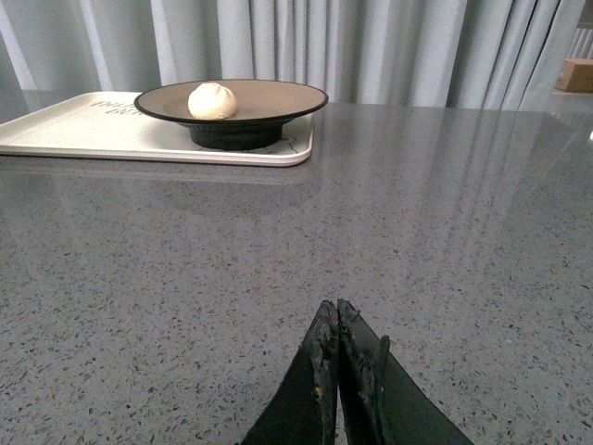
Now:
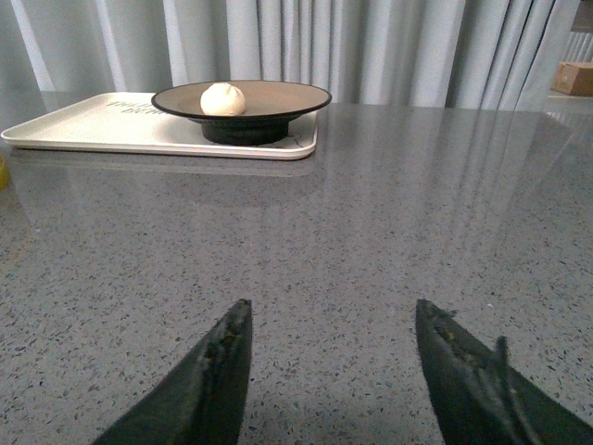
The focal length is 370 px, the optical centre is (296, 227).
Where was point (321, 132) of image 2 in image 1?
[316, 134]
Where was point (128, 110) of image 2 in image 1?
[112, 111]
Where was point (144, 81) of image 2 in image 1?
[131, 78]
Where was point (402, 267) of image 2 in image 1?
[408, 294]
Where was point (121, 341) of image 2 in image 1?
[84, 394]
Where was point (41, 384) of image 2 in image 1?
out of view
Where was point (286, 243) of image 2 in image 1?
[278, 265]
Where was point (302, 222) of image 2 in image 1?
[296, 239]
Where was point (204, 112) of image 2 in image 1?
[191, 115]
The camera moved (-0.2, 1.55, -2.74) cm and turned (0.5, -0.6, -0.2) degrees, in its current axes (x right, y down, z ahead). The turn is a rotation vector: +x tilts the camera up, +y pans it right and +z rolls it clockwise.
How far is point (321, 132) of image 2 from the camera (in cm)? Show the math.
Same point in image 1: (316, 134)
Lens distortion: small
Corrected for the turn = (316, 134) rotated by (-0.5, 0.6, 0.2) degrees = (320, 137)
Disparity in y = 137 - 132 = 5 px, too small to triangulate
Estimated depth ≈ 51.4 cm
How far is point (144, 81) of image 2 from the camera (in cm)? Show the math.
Same point in image 1: (131, 78)
Lens distortion: small
Corrected for the turn = (131, 78) rotated by (-0.5, 0.6, 0.2) degrees = (137, 82)
Disparity in x = 137 - 144 = -7 px, too small to triangulate
Estimated depth ≈ 70.6 cm
